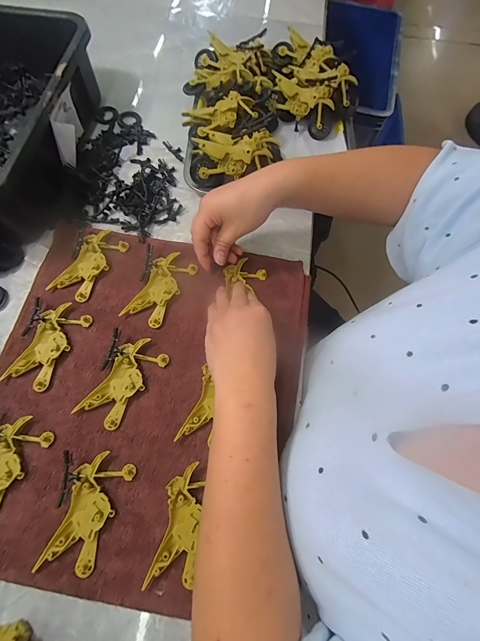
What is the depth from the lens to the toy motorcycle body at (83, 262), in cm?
38.8
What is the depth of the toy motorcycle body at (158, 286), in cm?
38.1
